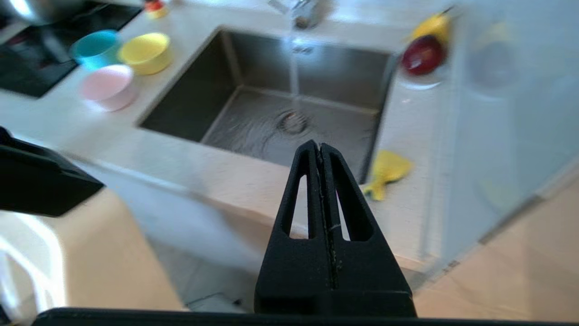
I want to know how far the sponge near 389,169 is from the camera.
approx. 499 millimeters
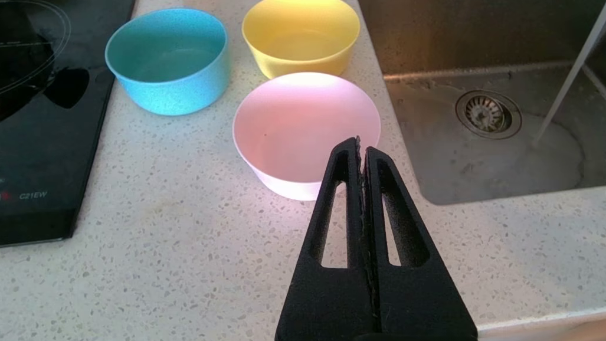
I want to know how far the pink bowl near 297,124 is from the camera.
approx. 371 millimeters
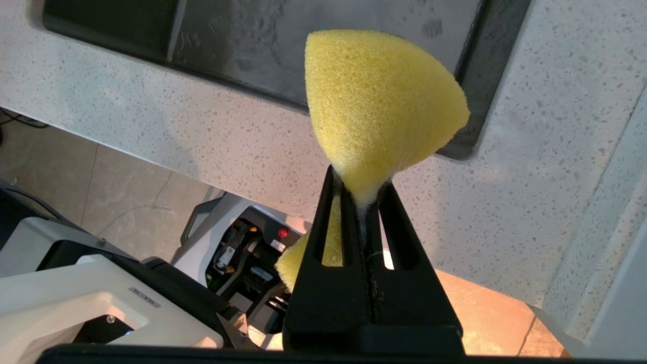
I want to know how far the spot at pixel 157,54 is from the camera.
approx. 527 millimeters
